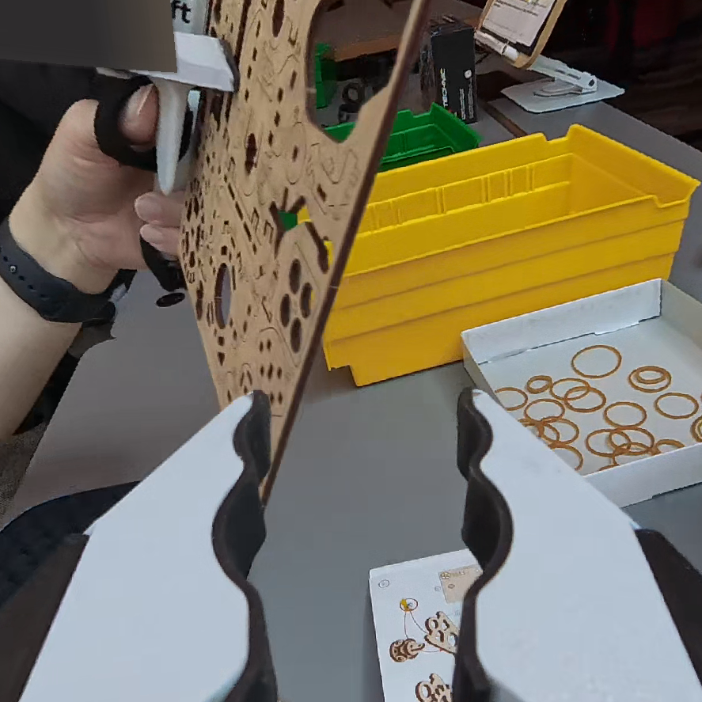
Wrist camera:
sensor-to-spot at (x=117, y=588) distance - 81 mm
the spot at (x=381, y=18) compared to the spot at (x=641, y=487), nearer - the spot at (x=641, y=487)
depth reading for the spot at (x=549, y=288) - 503 mm
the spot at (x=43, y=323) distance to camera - 383 mm
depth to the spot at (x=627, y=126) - 1005 mm
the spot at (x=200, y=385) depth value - 578 mm
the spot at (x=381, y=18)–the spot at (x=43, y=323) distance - 1966 mm
